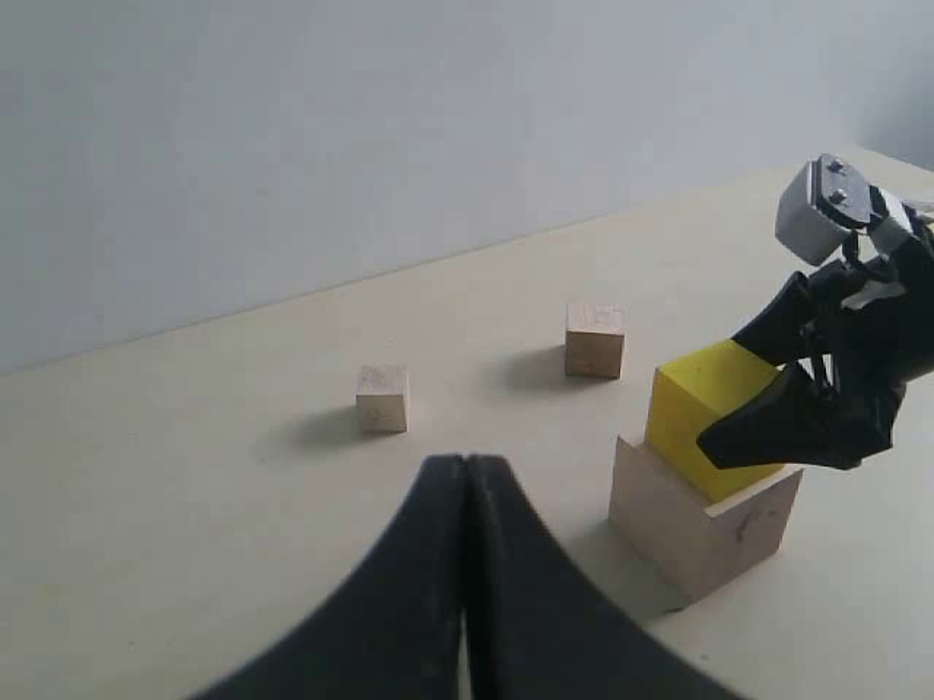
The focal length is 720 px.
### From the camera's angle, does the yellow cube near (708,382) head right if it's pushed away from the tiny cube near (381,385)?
yes

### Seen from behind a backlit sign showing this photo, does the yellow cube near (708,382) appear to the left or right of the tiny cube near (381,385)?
left

